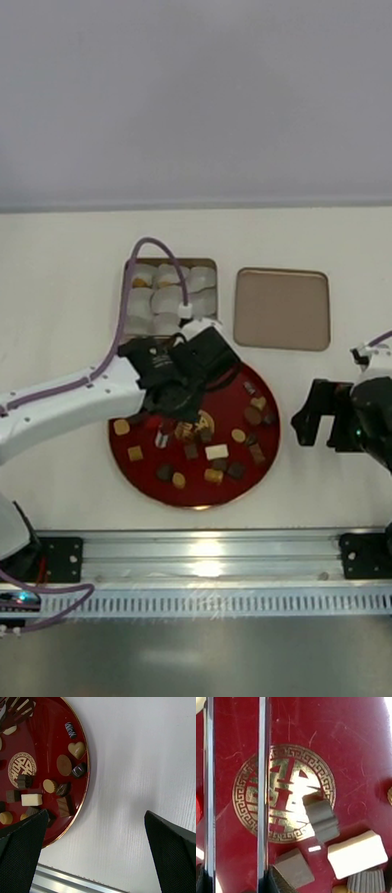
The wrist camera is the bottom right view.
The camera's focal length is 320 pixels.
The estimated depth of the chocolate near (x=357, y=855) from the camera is 22 centimeters.
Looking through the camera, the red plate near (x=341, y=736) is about 22 centimeters away.
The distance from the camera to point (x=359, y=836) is 23 centimeters.
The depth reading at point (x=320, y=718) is 21 centimeters.
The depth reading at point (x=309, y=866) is 22 centimeters.
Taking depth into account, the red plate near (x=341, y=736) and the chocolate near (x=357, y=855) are 8 centimeters apart.
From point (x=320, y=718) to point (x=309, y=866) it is 10 centimeters.
